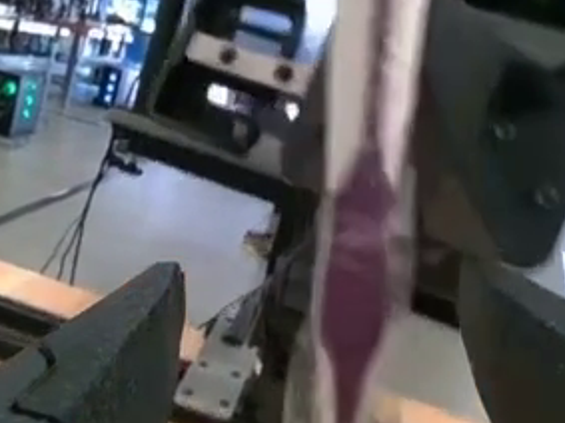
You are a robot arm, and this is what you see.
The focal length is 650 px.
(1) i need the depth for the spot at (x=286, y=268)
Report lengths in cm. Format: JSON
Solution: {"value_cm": 51.6}
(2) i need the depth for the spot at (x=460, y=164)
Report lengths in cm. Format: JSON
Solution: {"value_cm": 14.0}
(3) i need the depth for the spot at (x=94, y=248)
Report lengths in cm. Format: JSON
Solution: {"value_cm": 313.2}
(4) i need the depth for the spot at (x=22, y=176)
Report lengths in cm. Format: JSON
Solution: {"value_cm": 392.1}
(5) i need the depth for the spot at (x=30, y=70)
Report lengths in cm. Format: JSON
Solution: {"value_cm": 461.0}
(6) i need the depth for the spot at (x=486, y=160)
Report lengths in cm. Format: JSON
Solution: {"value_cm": 15.5}
